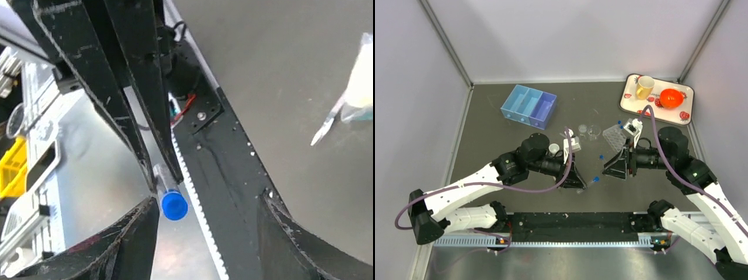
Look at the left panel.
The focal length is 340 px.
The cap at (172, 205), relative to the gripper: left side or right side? left
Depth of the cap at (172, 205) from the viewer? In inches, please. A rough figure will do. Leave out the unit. 7
